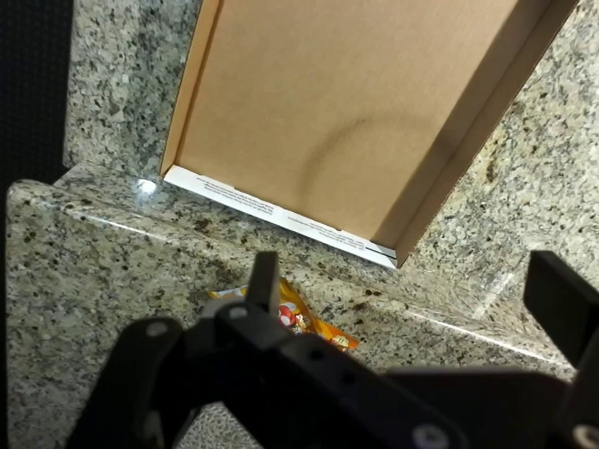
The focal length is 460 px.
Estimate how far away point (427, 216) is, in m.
0.578
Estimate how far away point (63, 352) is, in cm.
58.9
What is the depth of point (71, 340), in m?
0.578
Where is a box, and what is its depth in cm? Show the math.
Pixel: (346, 95)
Opposite edges: (196, 23), (487, 136)
Span in the image = √((487 - 196)² + (136 - 23)²) = 312 px
Physical span ≈ 33.9 cm
Distance = focal length · physical span / span in the image = 460 · 33.9 / 312 = 50.0 cm
